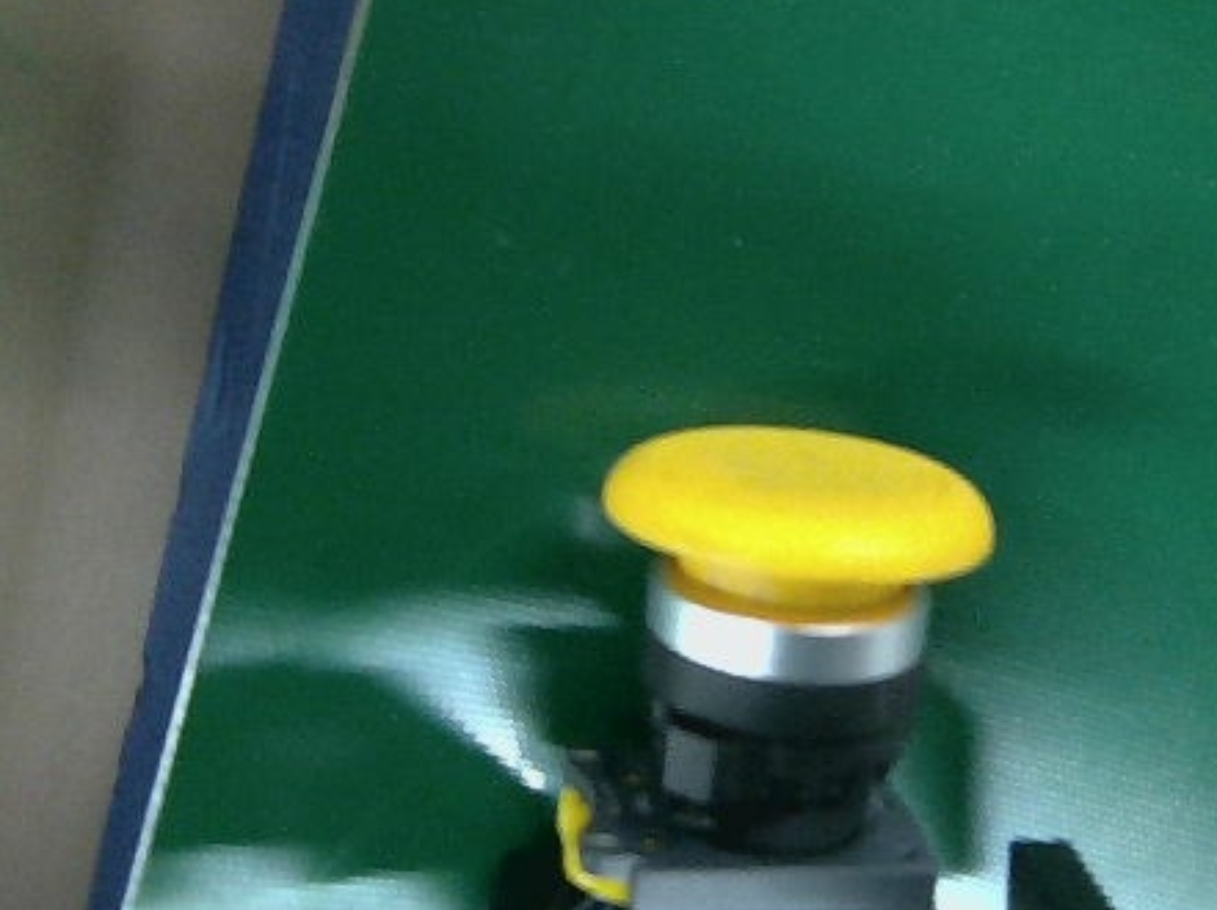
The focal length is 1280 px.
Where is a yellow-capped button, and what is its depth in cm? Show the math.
Position in the image: (815, 522)
Edge pixels: (609, 513), (993, 531)
Size in pixels = √((993 - 609)² + (531 - 513)²) = 384 px
Real size ≈ 3.9 cm
Depth = focal length × real size / size in pixels = 1280 × 3.9 / 384 = 13.0 cm
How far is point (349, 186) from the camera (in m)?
0.132
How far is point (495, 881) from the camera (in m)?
0.147
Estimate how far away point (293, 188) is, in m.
0.196
